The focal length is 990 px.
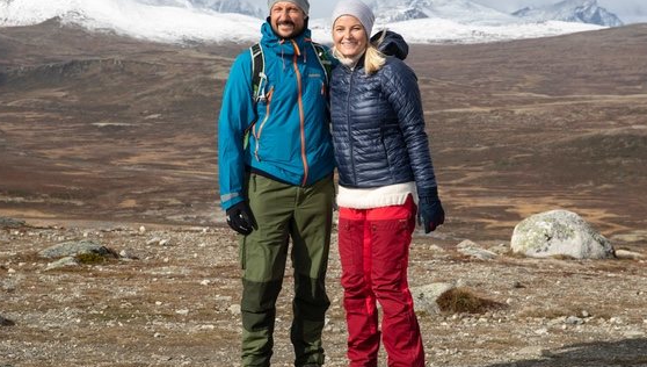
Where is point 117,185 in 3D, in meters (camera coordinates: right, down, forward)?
(-16.40, 0.14, 78.38)

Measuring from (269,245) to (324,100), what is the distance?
134 cm

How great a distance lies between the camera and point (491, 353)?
1257 cm

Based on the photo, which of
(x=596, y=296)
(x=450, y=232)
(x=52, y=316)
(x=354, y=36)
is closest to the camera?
(x=354, y=36)

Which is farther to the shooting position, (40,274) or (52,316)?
(40,274)

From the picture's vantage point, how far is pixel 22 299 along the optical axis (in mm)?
17192

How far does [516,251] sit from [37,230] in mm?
14473

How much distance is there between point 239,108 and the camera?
27.3ft

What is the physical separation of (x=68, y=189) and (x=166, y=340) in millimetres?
61599

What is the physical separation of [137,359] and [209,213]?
50056mm

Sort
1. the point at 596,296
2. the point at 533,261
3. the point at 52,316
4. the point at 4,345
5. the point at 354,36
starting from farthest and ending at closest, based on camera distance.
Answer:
the point at 533,261, the point at 596,296, the point at 52,316, the point at 4,345, the point at 354,36

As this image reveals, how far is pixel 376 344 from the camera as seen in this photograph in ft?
29.1

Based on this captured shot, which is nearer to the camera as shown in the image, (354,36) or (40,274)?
(354,36)

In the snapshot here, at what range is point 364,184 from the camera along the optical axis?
833 cm

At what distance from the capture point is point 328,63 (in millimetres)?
8617

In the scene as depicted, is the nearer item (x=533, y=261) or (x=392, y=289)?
(x=392, y=289)

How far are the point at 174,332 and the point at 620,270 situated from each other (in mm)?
14881

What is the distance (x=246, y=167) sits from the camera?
8.56 m

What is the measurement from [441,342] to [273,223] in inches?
242

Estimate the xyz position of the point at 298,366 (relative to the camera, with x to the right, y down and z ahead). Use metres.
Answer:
(-0.23, 1.68, 9.08)

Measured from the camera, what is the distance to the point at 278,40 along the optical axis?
842 cm

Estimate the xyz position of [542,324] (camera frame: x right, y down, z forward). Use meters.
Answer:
(3.56, 2.29, 16.09)

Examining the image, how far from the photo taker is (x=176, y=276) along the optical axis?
69.6 feet
